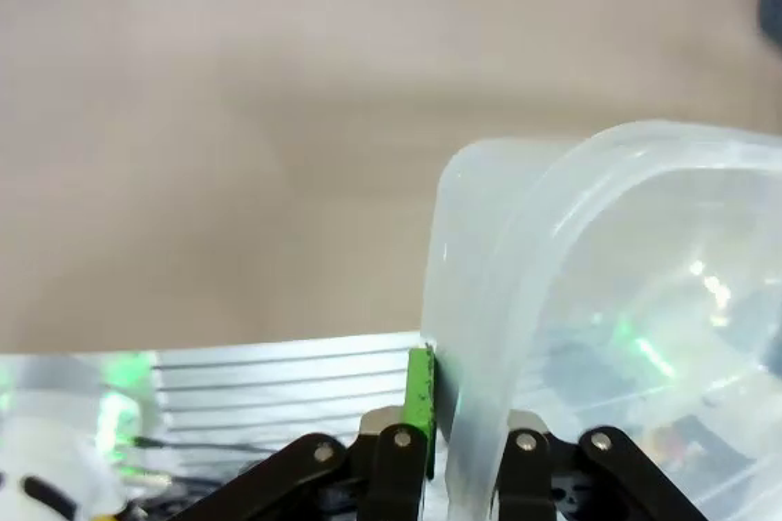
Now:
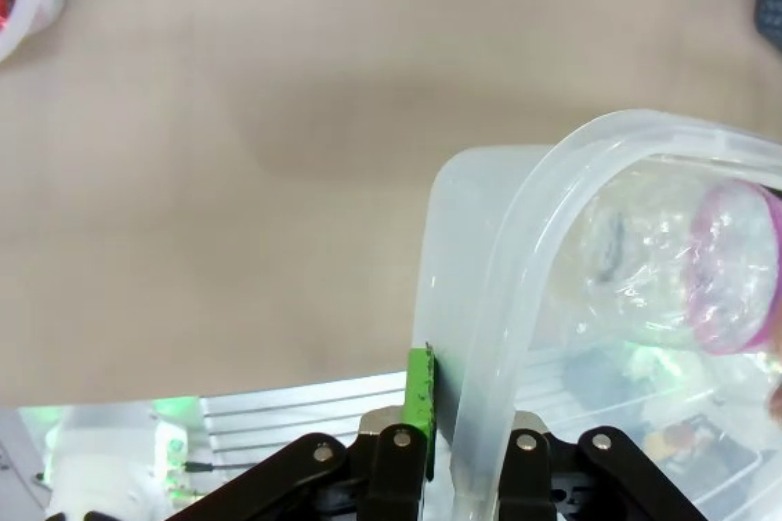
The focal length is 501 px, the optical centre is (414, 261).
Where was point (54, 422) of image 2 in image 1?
[3, 387]
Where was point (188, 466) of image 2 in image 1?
[140, 442]
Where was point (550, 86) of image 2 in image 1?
[530, 39]
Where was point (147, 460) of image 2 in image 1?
[90, 429]
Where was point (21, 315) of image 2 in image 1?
out of view
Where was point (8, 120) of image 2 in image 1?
out of view
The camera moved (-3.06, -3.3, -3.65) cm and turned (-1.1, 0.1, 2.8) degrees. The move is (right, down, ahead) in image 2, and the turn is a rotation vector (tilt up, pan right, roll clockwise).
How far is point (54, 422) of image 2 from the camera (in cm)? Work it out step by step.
In image 1: (3, 387)
Lens distortion: too large to triangulate
Depth by eye ≈ 43.0 cm
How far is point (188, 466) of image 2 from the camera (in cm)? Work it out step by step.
In image 1: (140, 442)
Lens distortion: too large to triangulate
Depth by eye ≈ 51.0 cm
